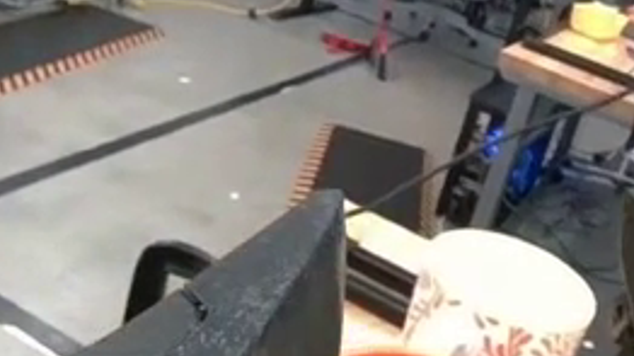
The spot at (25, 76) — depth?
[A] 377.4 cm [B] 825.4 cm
A
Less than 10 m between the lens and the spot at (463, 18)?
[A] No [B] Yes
B
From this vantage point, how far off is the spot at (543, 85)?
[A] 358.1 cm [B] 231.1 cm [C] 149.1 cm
B
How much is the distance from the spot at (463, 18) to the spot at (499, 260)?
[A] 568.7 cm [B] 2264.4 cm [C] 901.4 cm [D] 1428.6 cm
A
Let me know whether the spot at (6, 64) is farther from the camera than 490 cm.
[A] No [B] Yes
A
